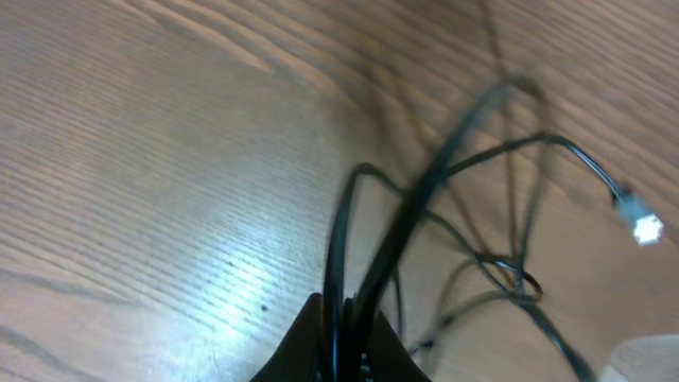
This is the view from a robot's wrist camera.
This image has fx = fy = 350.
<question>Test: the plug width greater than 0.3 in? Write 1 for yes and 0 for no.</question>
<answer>1</answer>
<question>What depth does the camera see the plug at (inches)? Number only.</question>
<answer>9.7</answer>
